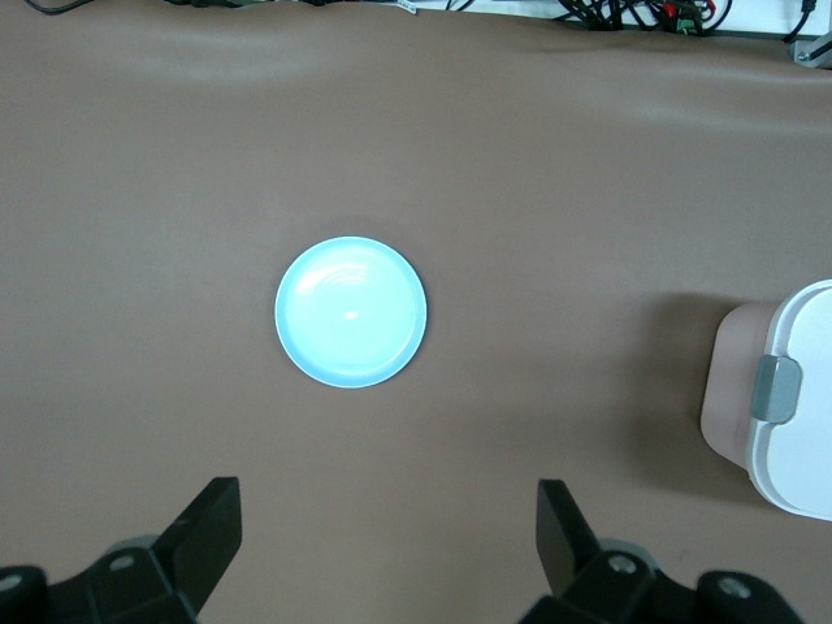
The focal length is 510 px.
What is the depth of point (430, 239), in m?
0.636
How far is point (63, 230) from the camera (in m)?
0.630
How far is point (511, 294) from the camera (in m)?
0.639
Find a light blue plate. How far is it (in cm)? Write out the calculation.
Position in the image: (351, 306)
Edges: (351, 237), (351, 388)
Apparent span = 388 - 237 = 151 px
Physical span ≈ 18.6 cm
Distance = focal length · physical span / apparent span = 510 · 18.6 / 151 = 62.8 cm
